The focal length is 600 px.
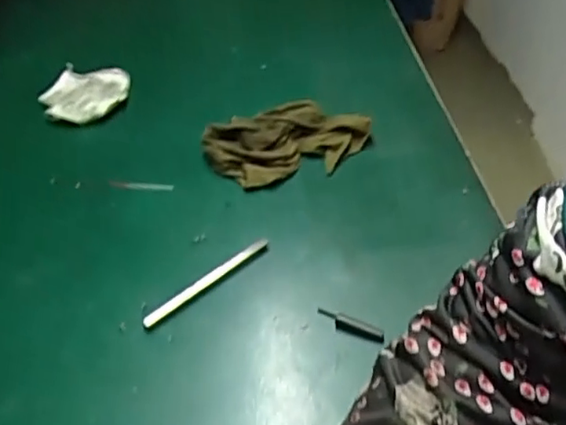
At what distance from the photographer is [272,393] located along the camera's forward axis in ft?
1.482

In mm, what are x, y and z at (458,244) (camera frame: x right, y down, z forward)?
(176, 32, 600)

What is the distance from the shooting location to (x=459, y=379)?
0.950 ft

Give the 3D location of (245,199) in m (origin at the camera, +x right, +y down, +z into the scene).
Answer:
(-0.039, -0.013, 0.626)

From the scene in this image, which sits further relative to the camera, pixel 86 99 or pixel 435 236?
pixel 86 99

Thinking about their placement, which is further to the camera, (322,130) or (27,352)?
(322,130)

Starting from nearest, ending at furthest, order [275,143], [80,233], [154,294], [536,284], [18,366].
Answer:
[536,284]
[18,366]
[154,294]
[80,233]
[275,143]

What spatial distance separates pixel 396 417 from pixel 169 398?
220 mm

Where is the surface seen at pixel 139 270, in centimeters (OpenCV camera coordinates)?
(-12.9, 5.2, 54.8)

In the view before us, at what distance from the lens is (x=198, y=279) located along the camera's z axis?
0.538m

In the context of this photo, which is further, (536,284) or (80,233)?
(80,233)

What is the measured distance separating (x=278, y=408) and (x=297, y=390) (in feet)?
0.068

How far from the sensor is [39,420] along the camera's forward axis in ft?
1.453

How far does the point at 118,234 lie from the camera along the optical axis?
1.925ft

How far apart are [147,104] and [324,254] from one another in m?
0.351

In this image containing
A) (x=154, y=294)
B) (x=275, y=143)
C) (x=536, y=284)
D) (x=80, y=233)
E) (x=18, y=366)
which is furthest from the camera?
(x=275, y=143)

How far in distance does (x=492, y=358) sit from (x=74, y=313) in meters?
0.357

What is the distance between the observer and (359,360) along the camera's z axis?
0.469 meters

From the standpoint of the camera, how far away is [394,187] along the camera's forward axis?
631 millimetres

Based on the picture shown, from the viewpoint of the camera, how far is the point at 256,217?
59.9 cm

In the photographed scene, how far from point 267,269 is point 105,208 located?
0.633 feet

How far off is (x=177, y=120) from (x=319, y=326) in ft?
1.281

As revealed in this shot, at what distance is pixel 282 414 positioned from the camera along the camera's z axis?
1.434 ft
